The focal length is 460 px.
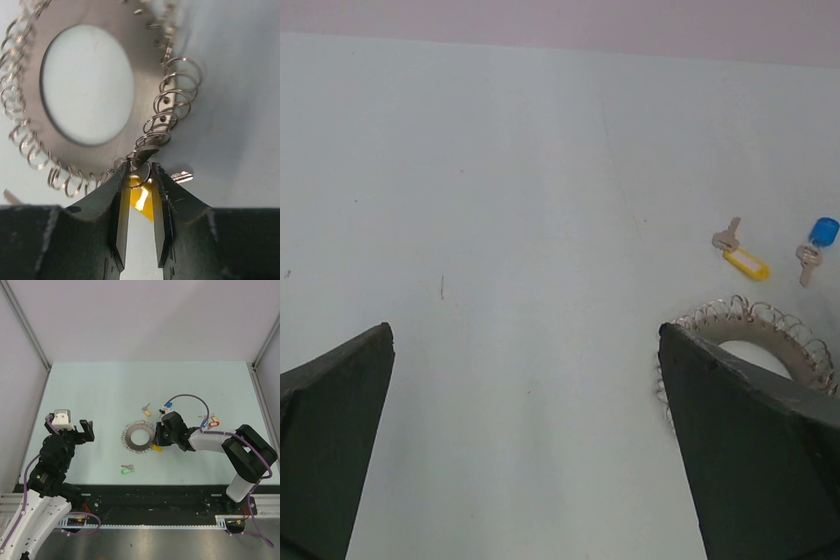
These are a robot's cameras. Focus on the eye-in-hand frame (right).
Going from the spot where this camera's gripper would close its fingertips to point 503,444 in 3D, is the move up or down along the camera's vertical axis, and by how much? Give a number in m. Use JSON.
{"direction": "down", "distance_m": 0.109}

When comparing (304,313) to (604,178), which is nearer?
(304,313)

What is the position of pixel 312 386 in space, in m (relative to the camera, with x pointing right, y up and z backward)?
(-0.052, -0.023, -0.092)

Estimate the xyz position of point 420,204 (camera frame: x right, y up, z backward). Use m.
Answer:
(-0.143, 0.077, -0.460)

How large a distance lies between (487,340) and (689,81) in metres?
0.470

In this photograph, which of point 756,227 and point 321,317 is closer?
point 321,317

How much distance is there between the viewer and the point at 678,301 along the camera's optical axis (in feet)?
1.449

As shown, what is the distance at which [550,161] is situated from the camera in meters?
0.519

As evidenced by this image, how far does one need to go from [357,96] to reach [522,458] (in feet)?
1.507

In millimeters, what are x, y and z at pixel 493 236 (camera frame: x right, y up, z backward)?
(-66, 44, -452)

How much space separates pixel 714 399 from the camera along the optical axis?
0.110 m

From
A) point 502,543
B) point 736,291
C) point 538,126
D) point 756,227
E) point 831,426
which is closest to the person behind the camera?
point 831,426

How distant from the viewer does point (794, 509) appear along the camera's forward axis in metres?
0.078

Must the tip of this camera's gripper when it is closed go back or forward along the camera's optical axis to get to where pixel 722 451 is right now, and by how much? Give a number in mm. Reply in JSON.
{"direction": "back", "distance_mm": 43}

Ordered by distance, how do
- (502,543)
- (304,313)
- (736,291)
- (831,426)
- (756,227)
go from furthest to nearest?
(756,227), (736,291), (304,313), (502,543), (831,426)

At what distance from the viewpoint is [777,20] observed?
24.87 inches

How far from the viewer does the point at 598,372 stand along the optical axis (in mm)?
392

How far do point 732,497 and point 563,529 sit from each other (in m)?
0.262

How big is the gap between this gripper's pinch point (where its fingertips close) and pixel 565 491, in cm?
23.5

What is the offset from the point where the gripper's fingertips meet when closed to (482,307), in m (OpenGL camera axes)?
(-0.059, -0.006, -0.260)

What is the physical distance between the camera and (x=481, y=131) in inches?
20.88

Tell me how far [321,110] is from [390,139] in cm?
9.6

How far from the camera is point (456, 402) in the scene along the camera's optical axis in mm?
360

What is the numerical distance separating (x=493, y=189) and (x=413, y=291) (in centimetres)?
14.6

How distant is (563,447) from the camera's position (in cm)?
35.4

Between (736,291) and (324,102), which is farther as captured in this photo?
(324,102)

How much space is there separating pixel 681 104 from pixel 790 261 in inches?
10.05
